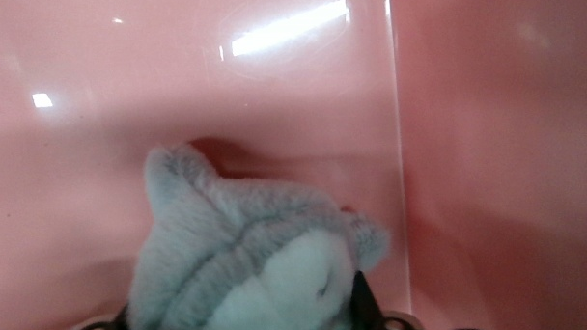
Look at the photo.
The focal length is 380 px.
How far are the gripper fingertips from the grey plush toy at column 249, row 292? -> Estimated at 2.3 inches.
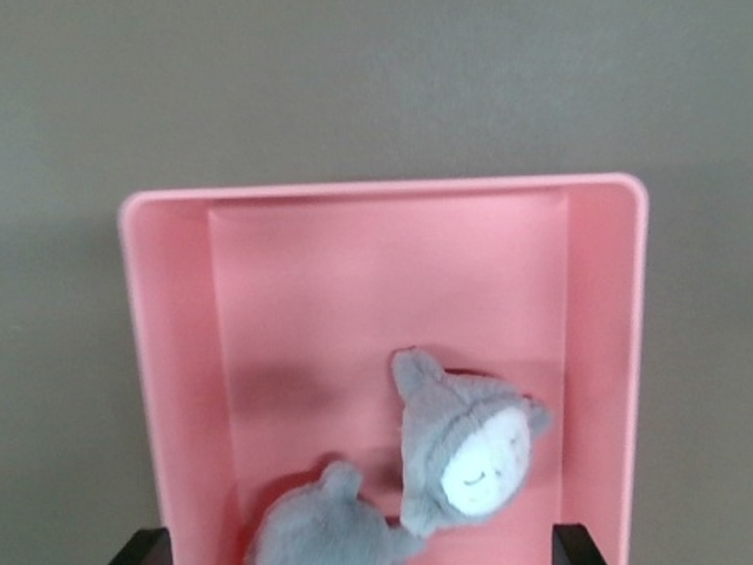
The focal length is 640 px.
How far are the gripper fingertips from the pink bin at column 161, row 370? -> Estimated at 7.9 inches.
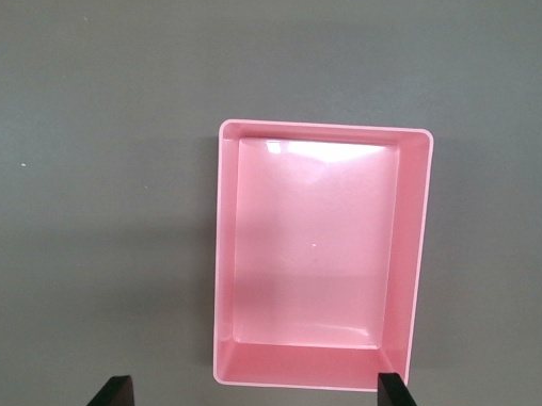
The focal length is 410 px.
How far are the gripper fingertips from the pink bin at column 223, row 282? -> Estimated at 14.4 inches.
